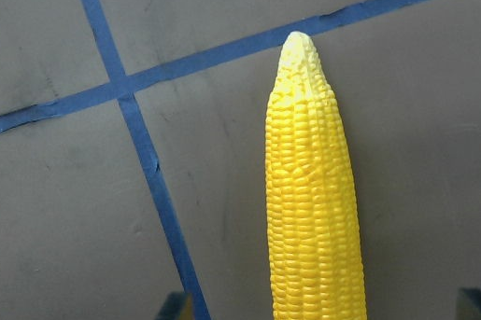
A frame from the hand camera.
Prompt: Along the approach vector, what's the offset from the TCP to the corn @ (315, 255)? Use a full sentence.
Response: Along the gripper's pointing direction, the corn lies ahead of the fingertips by 5.4 cm.

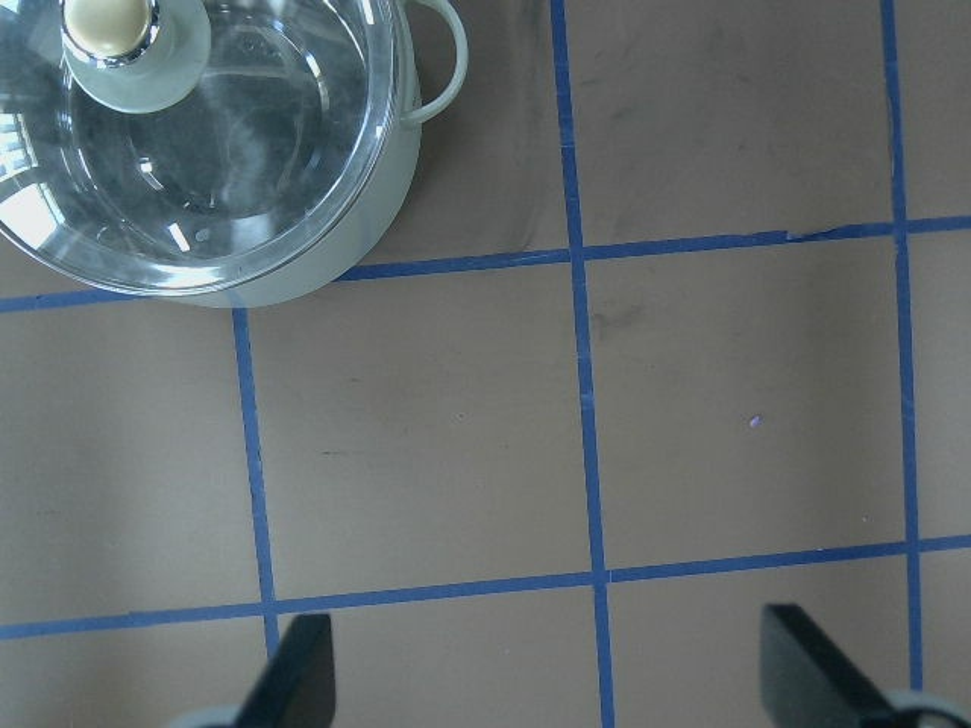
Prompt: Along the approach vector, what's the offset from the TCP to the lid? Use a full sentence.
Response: Along the gripper's pointing direction, the lid lies ahead of the fingertips by 29.7 cm.

